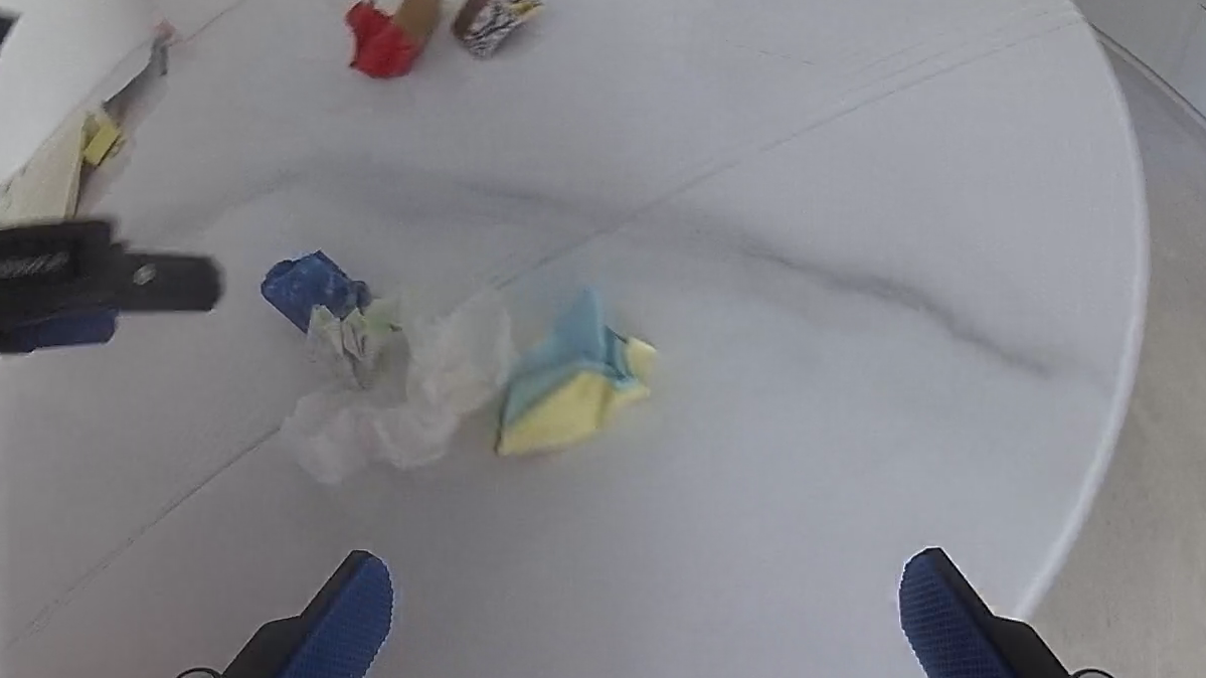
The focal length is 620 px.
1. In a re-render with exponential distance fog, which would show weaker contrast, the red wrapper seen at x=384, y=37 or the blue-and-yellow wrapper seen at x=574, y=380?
the red wrapper
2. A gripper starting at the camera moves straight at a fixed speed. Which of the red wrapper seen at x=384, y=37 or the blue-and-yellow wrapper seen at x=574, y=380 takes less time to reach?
the blue-and-yellow wrapper
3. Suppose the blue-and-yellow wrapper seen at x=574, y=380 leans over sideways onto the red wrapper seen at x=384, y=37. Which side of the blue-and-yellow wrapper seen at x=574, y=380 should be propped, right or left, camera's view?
left
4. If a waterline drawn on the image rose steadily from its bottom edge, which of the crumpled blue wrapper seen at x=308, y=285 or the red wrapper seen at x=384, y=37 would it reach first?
the crumpled blue wrapper
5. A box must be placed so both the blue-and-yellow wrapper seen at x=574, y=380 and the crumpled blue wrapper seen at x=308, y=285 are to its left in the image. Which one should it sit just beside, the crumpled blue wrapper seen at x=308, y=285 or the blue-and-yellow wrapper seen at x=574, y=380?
the blue-and-yellow wrapper
